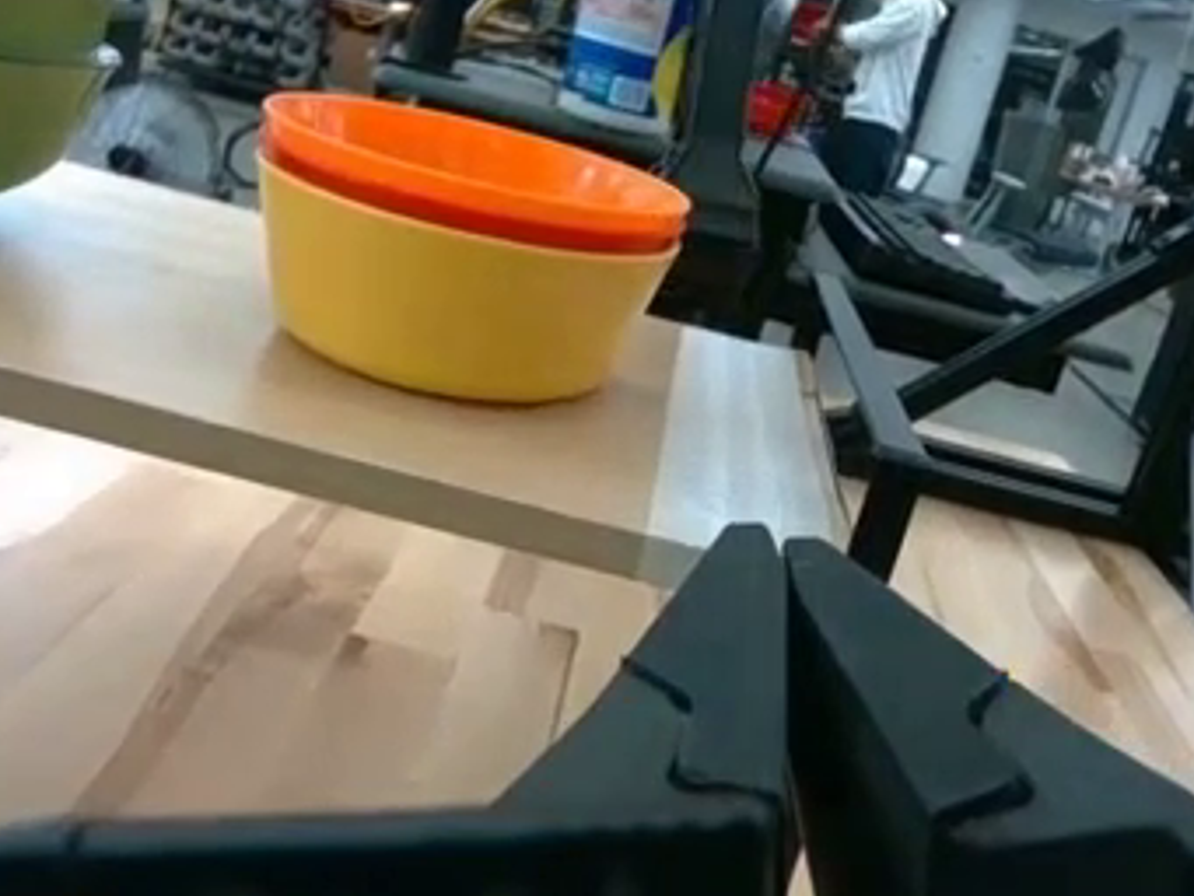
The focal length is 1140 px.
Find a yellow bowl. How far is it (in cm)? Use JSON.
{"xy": [463, 316], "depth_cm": 27.5}
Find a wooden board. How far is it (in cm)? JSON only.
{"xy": [75, 316], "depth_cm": 28.2}
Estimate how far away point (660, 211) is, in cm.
31.2
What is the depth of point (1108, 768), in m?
0.064
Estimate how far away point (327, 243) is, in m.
0.272
